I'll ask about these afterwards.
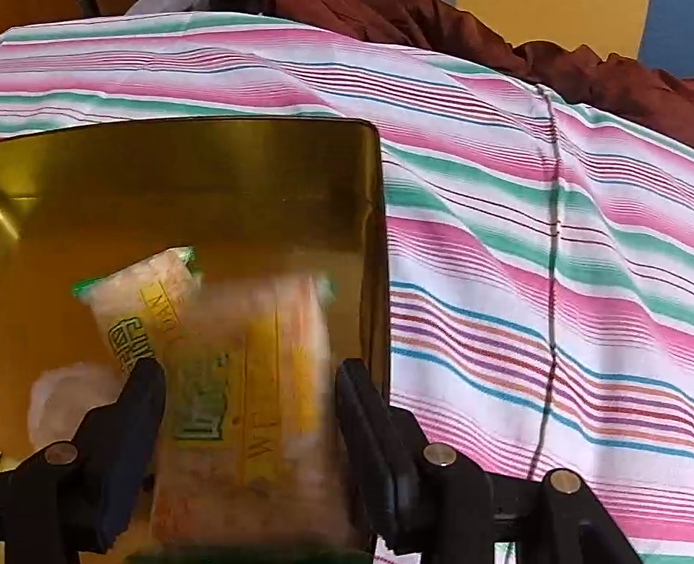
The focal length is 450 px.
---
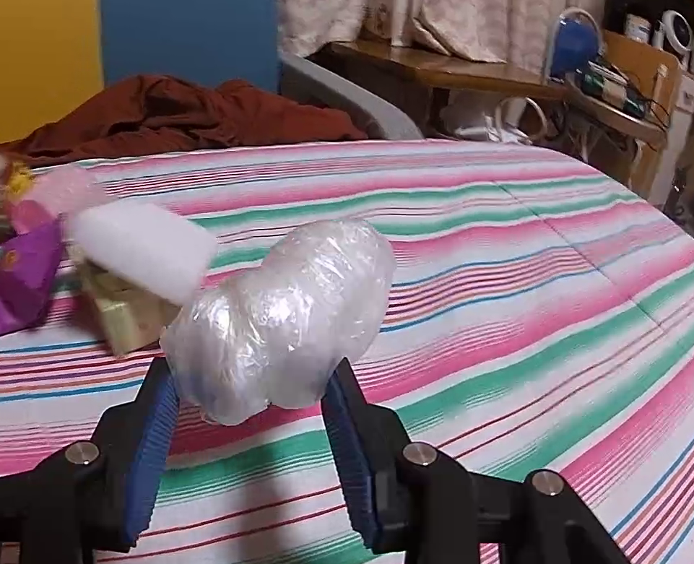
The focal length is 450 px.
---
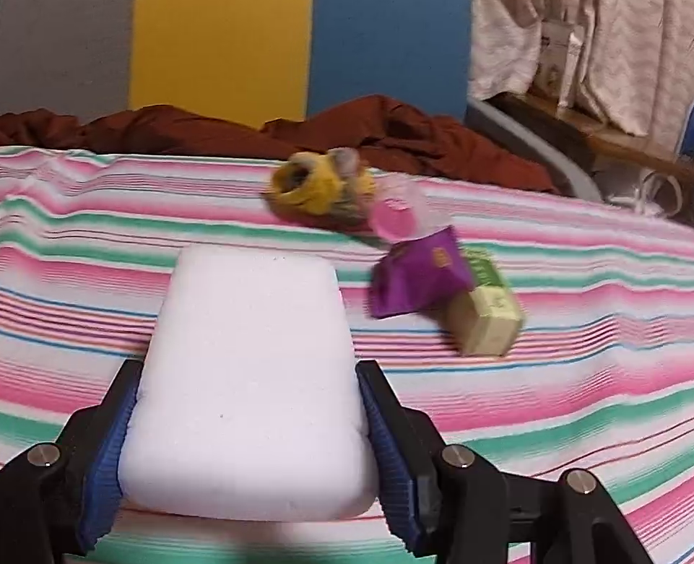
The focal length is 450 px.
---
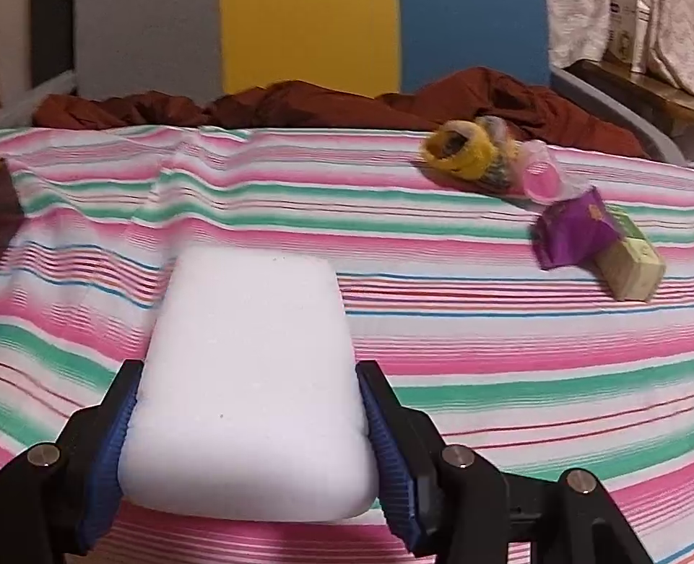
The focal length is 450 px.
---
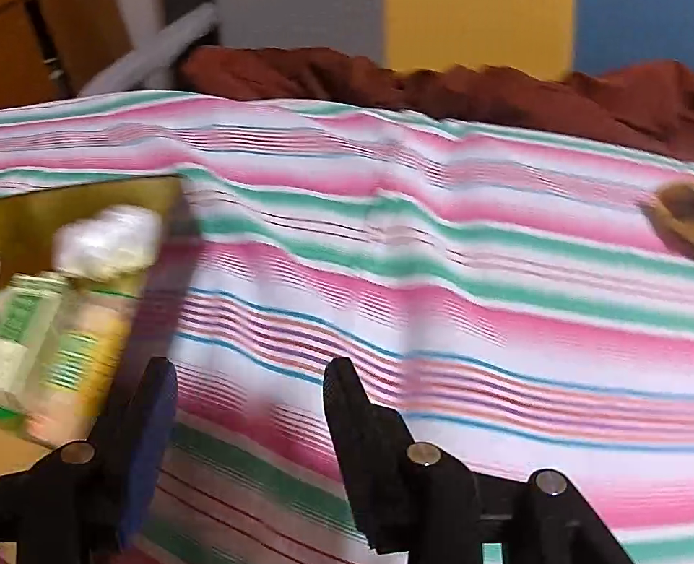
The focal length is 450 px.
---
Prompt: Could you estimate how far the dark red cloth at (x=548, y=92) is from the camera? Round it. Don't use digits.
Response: Thirty-five centimetres.

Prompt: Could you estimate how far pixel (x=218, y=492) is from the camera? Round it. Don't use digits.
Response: Seventeen centimetres.

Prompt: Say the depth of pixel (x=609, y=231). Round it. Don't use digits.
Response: Twenty-seven centimetres.

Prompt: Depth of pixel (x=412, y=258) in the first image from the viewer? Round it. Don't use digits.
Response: Twenty-one centimetres.

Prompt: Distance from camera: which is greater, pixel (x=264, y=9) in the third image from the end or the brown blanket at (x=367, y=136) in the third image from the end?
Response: Pixel (x=264, y=9) in the third image from the end.

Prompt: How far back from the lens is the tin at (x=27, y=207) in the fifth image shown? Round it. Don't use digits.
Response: Twenty-six centimetres.

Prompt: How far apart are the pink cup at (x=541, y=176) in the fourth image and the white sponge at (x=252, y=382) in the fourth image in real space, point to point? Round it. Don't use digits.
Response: Twenty-nine centimetres.

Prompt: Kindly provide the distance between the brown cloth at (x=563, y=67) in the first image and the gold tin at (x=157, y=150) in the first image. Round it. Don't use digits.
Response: Thirty-four centimetres.

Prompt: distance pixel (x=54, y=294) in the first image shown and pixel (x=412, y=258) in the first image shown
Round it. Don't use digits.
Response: Eighteen centimetres.

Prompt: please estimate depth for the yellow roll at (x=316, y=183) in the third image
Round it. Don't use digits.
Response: Thirty centimetres.

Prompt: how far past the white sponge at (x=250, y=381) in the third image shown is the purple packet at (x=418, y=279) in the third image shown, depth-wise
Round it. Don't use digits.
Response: Fifteen centimetres.

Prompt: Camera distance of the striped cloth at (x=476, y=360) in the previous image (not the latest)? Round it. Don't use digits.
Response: Twenty centimetres.

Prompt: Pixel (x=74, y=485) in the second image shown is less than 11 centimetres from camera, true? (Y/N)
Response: Y.

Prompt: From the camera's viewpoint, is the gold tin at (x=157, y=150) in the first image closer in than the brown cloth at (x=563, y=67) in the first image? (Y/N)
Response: Y.

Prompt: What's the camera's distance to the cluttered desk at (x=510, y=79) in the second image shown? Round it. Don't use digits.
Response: Ninety centimetres.

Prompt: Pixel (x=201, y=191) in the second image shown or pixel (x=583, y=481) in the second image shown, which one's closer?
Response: Pixel (x=583, y=481) in the second image shown.

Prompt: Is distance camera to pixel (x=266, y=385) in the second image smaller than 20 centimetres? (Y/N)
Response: Y.

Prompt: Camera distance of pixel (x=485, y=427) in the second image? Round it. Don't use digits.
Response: Eighteen centimetres.

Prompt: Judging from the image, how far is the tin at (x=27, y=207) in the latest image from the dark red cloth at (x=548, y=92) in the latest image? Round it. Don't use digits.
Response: Forty-five centimetres.

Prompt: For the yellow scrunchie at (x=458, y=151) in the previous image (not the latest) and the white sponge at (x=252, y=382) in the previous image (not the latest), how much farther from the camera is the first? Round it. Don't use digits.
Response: Twenty-two centimetres.

